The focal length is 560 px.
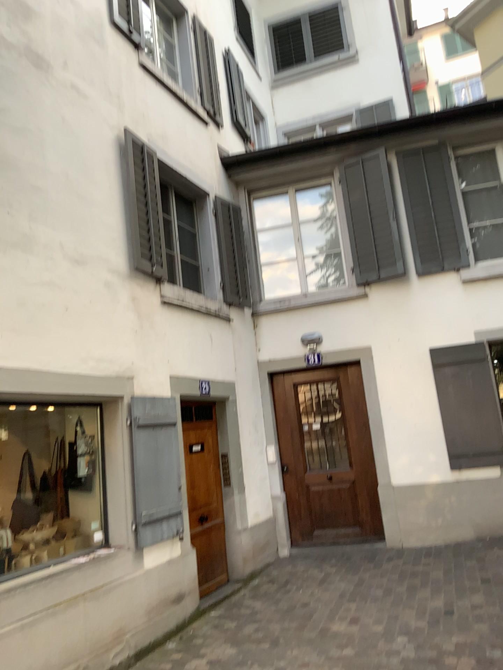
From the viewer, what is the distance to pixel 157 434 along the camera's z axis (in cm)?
481

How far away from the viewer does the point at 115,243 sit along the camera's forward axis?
4.92 meters

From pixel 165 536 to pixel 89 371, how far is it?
1.60 metres

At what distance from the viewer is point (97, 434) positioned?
464cm

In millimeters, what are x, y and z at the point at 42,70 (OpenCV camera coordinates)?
(-1645, -2053, 4371)

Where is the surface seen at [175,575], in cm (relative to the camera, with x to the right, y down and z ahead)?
(-67, 211, 485)

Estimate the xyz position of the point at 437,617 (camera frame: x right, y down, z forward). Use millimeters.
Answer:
(1360, 2094, 4113)

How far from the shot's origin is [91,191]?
4.75 meters

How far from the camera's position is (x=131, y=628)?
4246mm

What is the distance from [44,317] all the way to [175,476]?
1857 mm

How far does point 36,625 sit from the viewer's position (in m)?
3.45

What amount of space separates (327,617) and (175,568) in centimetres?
135

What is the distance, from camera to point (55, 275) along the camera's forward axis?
416 cm

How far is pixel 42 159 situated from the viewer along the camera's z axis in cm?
425

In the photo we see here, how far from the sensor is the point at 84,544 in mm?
4293
